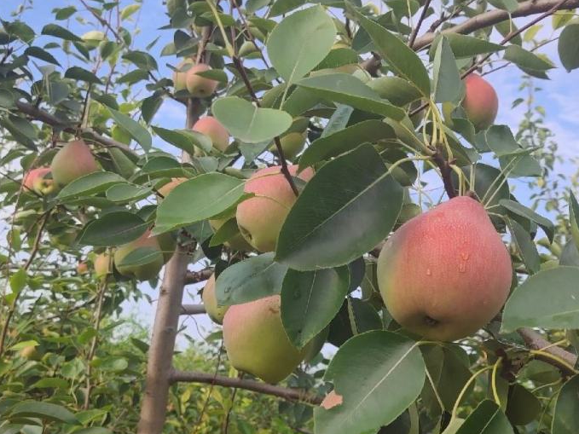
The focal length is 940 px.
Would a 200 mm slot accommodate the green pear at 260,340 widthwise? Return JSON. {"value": true}
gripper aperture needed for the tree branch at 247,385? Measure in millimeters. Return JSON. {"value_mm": 10}
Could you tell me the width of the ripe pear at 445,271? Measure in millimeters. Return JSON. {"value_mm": 79}
